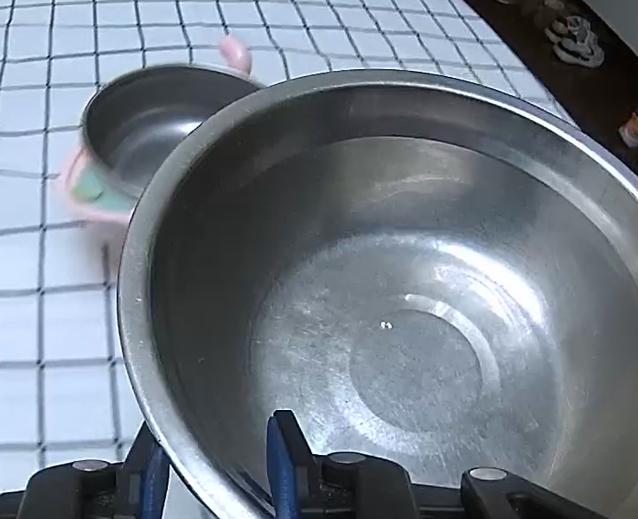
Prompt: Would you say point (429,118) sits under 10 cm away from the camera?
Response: no

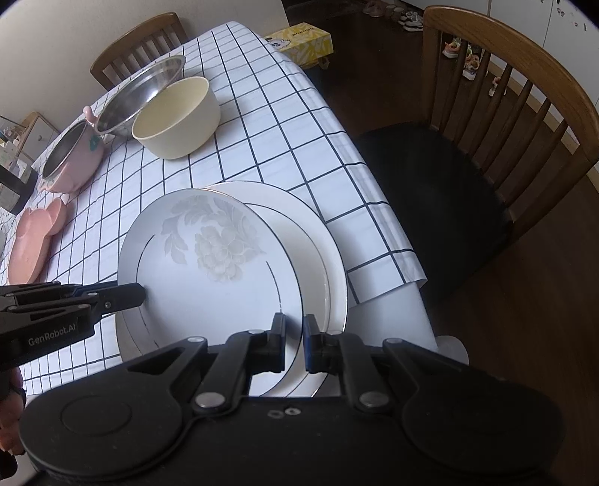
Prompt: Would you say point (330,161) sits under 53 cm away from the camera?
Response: yes

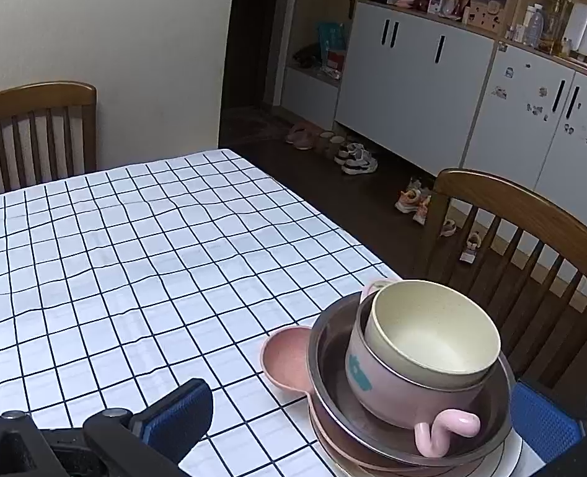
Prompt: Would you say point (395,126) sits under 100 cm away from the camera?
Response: no

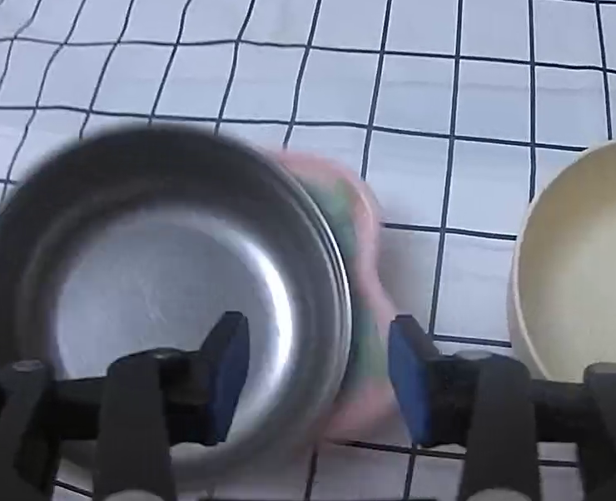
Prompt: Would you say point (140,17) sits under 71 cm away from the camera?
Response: yes

